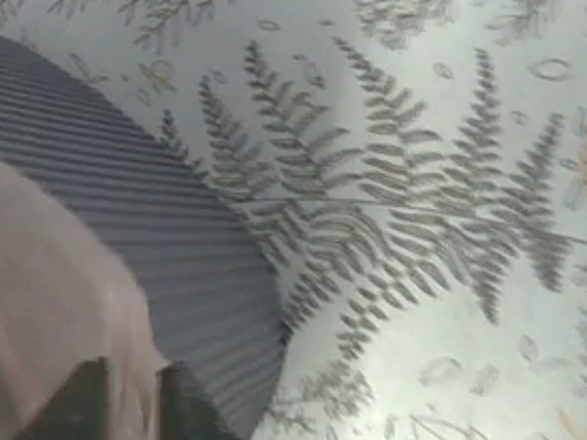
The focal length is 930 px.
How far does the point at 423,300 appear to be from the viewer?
0.939 feet

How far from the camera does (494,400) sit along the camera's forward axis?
0.918 feet

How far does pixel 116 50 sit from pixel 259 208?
0.078m

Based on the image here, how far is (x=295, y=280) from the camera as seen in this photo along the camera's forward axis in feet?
0.985

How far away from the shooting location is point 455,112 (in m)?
0.283

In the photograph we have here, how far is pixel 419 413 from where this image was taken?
28.7 centimetres

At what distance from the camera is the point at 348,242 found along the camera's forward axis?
294 millimetres

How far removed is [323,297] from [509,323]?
5.6cm

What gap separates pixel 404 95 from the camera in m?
0.287

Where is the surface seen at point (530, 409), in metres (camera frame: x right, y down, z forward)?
(0.066, 0.055, 0.277)

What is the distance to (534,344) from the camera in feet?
0.904

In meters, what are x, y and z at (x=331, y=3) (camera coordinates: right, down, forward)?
(0.010, -0.067, 0.295)

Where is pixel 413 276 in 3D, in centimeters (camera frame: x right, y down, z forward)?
(3.4, 1.7, 28.7)

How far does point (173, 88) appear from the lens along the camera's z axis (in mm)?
314
